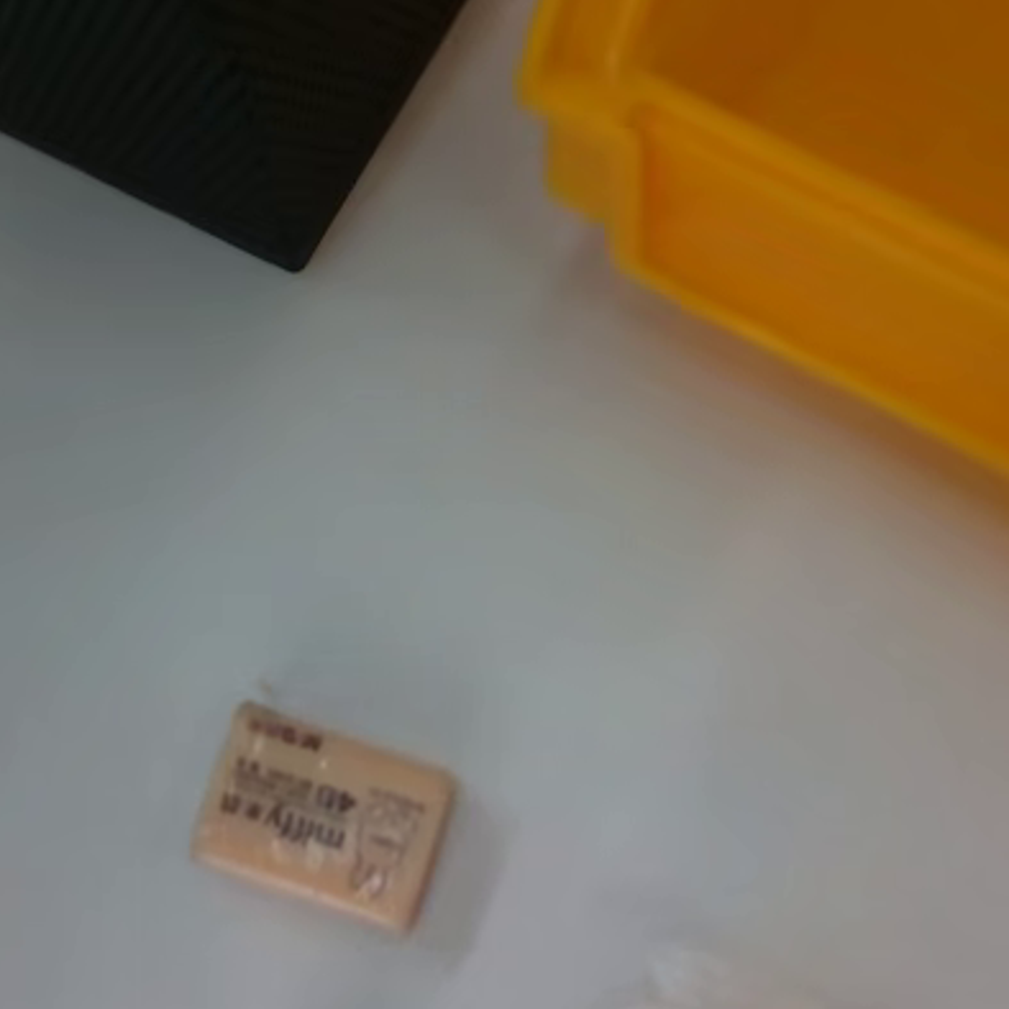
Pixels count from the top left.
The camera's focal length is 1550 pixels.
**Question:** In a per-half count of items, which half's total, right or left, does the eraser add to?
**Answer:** left

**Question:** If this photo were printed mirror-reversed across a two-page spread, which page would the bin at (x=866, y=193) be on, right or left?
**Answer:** left

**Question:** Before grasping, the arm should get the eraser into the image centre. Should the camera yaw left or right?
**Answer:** left

